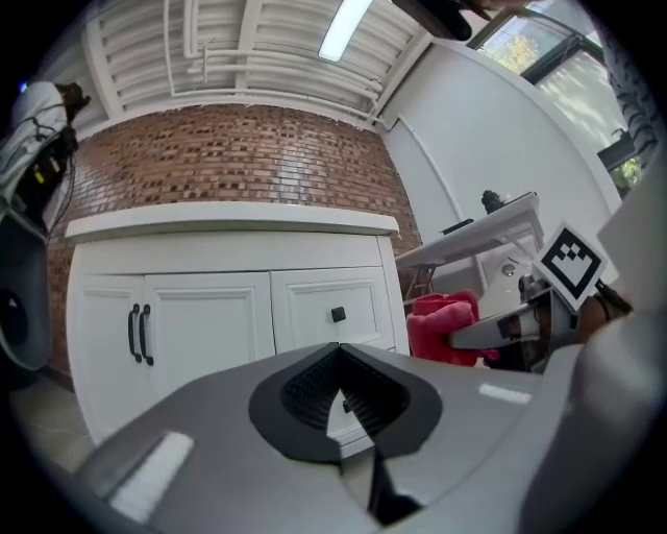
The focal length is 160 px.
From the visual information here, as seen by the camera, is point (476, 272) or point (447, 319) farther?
point (476, 272)

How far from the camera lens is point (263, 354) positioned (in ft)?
0.886

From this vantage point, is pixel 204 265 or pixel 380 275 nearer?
pixel 204 265

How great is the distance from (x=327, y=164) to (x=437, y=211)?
942 mm

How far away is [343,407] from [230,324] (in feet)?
1.008

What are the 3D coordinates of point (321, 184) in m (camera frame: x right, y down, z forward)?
(-0.091, -0.567, 1.010)

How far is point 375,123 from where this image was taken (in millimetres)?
1564

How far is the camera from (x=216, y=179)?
2.443 ft

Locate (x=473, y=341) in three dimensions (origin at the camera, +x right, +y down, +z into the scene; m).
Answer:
(0.145, 0.079, 0.123)

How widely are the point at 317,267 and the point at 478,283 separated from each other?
3.564ft

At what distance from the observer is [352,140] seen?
4.268 feet

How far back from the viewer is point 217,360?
0.773 feet

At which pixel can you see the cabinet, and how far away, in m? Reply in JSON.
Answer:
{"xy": [313, 332], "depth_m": 0.319}

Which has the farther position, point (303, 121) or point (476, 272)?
point (303, 121)

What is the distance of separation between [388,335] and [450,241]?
0.431 meters

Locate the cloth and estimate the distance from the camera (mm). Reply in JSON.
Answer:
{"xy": [442, 325], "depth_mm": 140}

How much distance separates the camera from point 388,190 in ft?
4.126

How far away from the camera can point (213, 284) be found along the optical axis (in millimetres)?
267

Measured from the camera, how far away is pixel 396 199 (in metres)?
1.269
